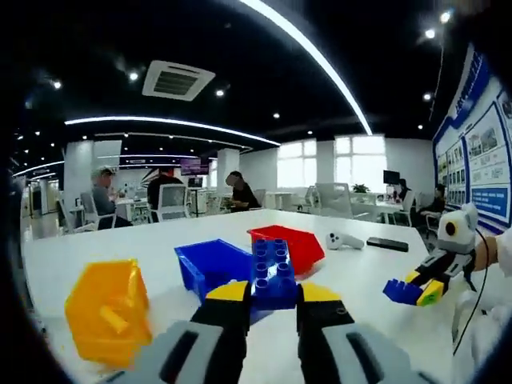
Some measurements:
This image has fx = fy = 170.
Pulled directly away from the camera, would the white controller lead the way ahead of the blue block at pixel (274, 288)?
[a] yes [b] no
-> a
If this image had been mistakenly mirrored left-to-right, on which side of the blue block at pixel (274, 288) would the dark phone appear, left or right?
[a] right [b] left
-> b
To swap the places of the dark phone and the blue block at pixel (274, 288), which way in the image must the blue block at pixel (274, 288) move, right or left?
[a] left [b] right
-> b
